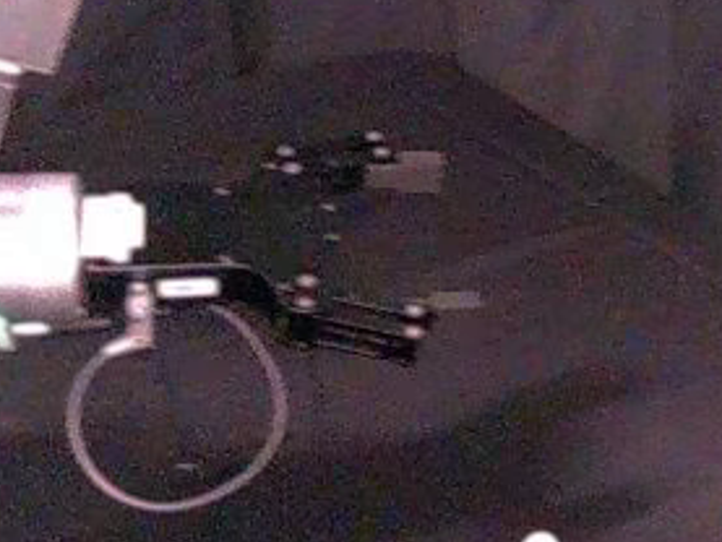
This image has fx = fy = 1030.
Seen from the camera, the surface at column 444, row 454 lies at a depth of 47.4cm.
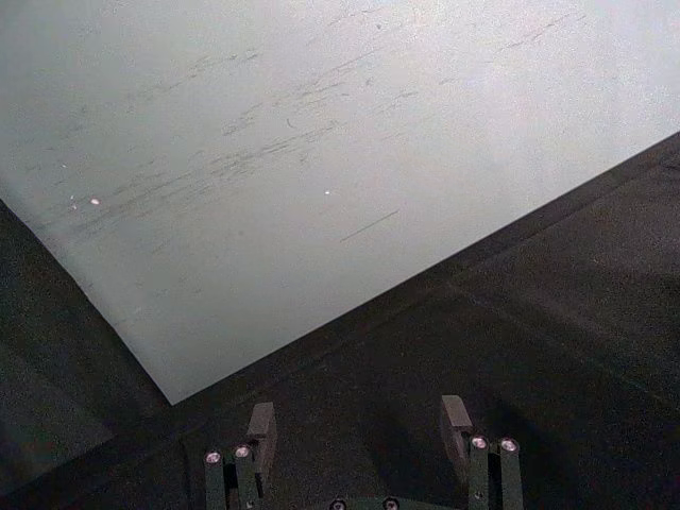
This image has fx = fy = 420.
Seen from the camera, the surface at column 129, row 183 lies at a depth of 61.0cm.
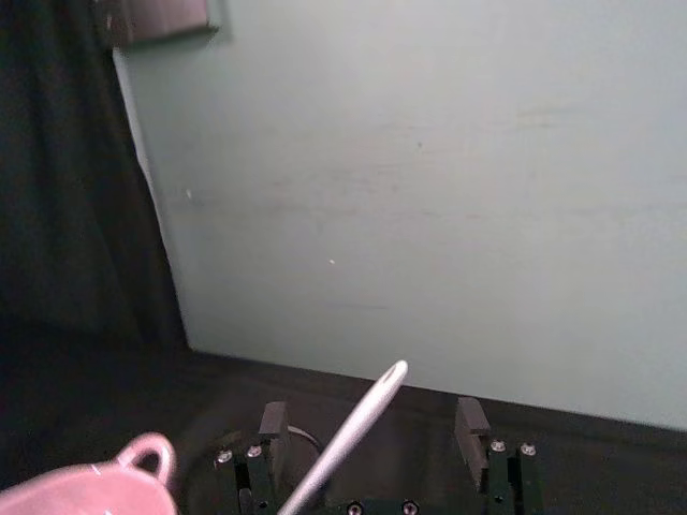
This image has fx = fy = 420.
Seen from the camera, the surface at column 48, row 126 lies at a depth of 79.6cm.
